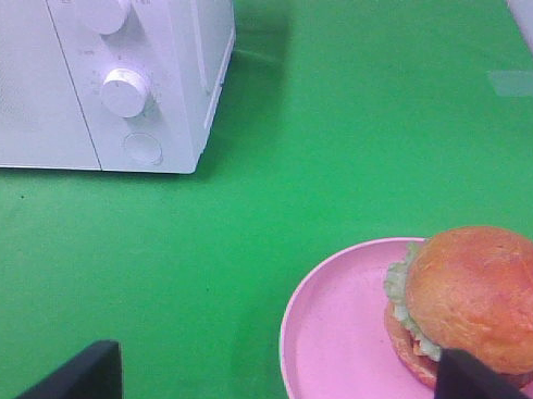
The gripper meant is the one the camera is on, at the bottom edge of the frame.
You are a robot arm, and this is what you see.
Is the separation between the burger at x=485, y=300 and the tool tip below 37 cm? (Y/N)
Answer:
Y
